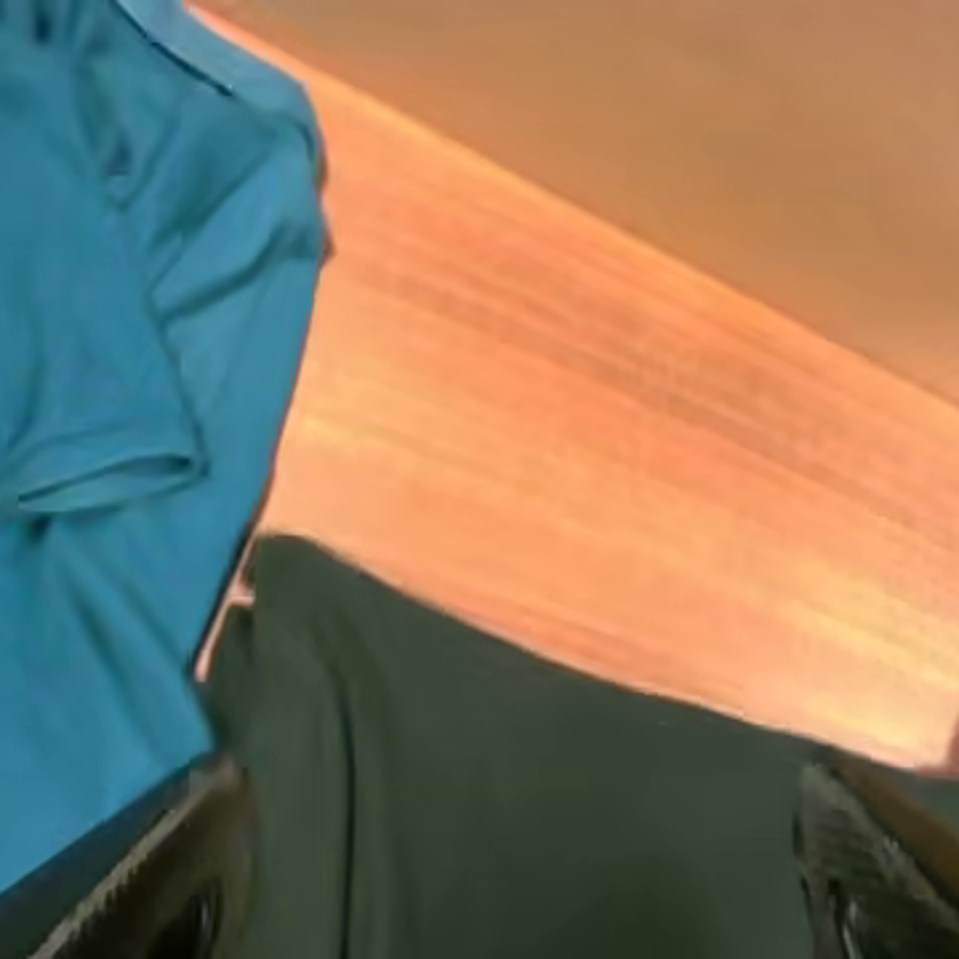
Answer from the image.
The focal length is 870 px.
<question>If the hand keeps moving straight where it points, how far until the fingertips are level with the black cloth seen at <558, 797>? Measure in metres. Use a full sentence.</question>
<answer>Depth-wise, along the approach, the black cloth seen at <558, 797> lies in front of the fingers by 0.195 m.</answer>
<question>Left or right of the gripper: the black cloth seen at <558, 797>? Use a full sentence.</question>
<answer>Horizontally, the black cloth seen at <558, 797> is offset from the gripper to the right.</answer>
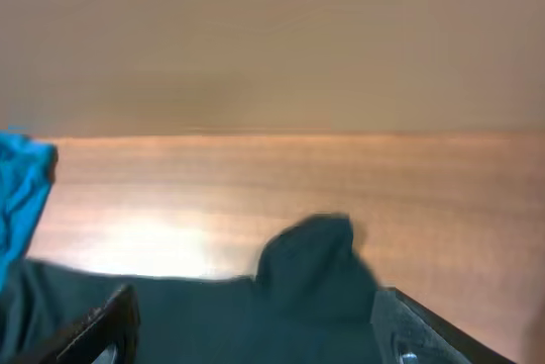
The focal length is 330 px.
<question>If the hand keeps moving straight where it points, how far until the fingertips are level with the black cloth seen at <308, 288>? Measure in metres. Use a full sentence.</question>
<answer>Depth-wise, along the approach, the black cloth seen at <308, 288> lies in front of the fingers by 0.209 m.</answer>
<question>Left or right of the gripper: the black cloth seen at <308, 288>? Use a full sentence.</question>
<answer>Horizontally, the black cloth seen at <308, 288> is offset from the gripper to the right.</answer>
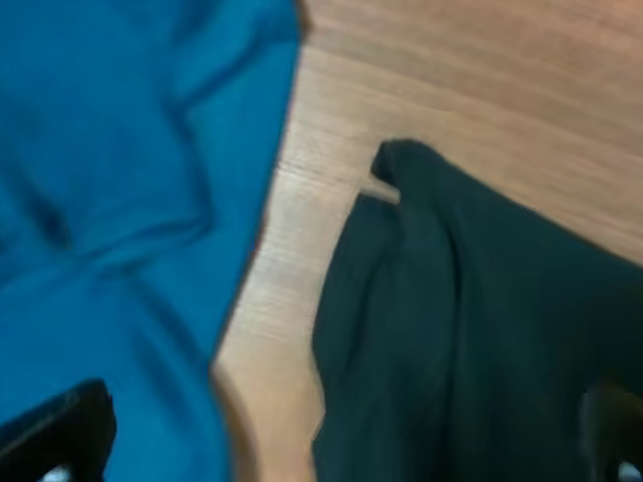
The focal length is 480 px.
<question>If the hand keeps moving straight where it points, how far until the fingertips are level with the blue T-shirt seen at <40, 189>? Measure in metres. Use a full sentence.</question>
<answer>Depth-wise, along the approach, the blue T-shirt seen at <40, 189> lies in front of the fingers by 0.168 m.</answer>
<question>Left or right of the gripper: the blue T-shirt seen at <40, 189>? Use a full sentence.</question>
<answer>Horizontally, the blue T-shirt seen at <40, 189> is offset from the gripper to the left.</answer>
